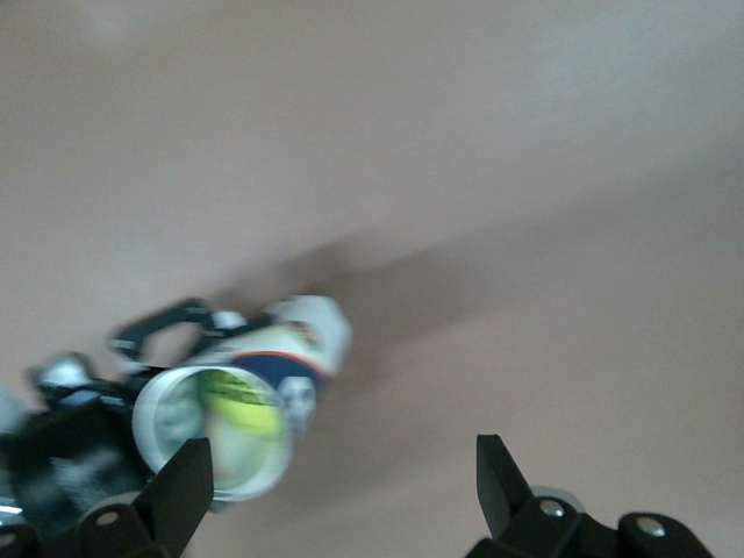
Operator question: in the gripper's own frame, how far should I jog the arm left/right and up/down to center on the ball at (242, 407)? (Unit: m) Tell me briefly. Move the gripper 0.064 meters left and 0.024 meters down.
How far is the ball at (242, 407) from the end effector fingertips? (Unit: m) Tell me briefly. 0.115 meters.
